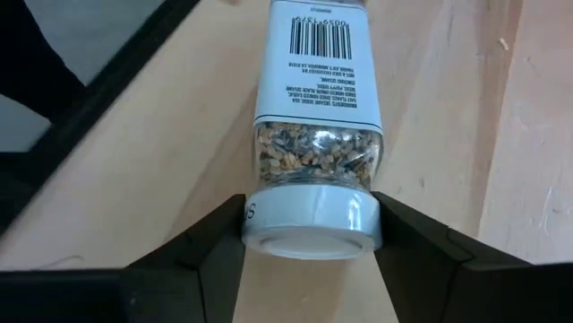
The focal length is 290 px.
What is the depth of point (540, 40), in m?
0.173
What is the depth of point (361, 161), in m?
0.086
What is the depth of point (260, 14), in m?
0.181
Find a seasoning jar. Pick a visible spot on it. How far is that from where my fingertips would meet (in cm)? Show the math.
Where the fingertips would meet: at (313, 209), depth ~ 10.9 cm
Seasoning jar: at (311, 207), depth ~ 7.7 cm
Forward = object depth - fingertip depth = 7.7 - 10.9 = -3.2 cm
Right of the fingertips ~ -0.4 cm
Down from the fingertips ~ -0.6 cm
Straight-line distance = sqrt(forward**2 + right**2 + down**2) = sqrt((-3.2)**2 + (-0.4)**2 + (-0.6)**2) = 3.3 cm
